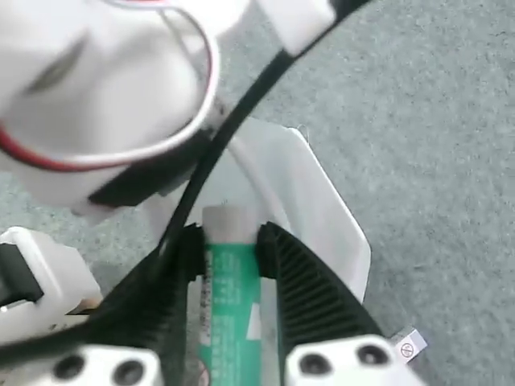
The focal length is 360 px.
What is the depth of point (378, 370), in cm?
7.3
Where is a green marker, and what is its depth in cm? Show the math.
Pixel: (231, 285)
Opposite edges: (202, 295), (259, 296)
Size in the image = sqrt((259 - 202)^2 + (296 - 295)^2) = 57 px
Actual size ≈ 2.0 cm
Distance from the camera = focal length * actual size / size in the image = 360 * 2.0 / 57 = 12.6 cm
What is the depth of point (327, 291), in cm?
9.9
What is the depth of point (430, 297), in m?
0.300
